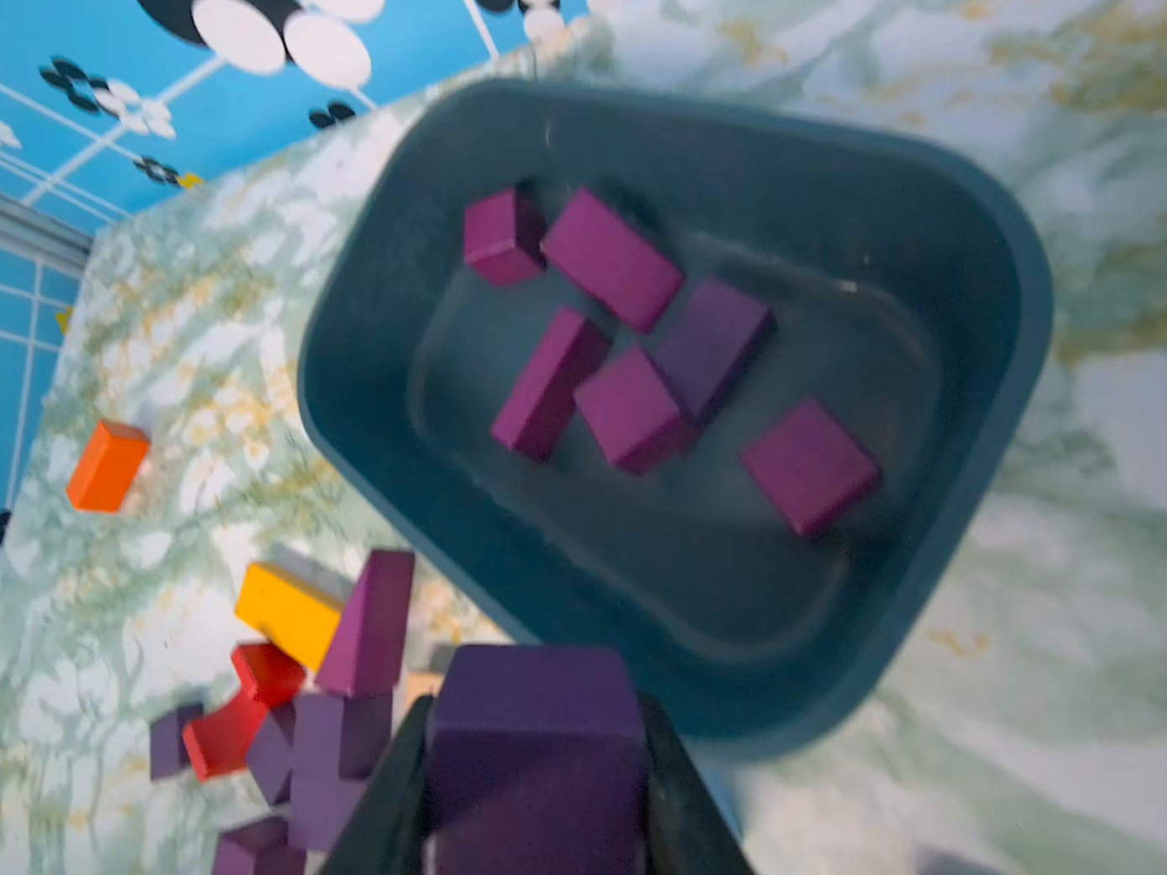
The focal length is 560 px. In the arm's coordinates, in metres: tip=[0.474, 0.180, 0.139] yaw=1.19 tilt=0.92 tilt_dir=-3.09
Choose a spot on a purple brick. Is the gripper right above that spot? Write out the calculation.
Purple brick: pixel (537, 742)
Going straight down, the gripper lands at: (518, 726)
Offset right in the picture ≈ 0.013 m
Offset up in the picture ≈ 0.002 m
Picture right, in the arm's axes = (cos(yaw), sin(yaw)) = (cos(1.19), sin(1.19)) = (0.372, 0.928)
Picture up, in the arm's axes = (-sin(yaw), cos(yaw)) = (-0.928, 0.372)
Move = offset right · picture right + offset up · picture up = 0.013 · (0.372, 0.928) + 0.002 · (-0.928, 0.372) = (0.003, 0.013) m
Goal = tip + move = (0.474, 0.180) + (0.003, 0.013) = (0.477, 0.193) m
Distance to move = √(0.003² + 0.013²) = 0.013 m
Lined up (within 0.02 m)? 0.013 < 0.02, so yes
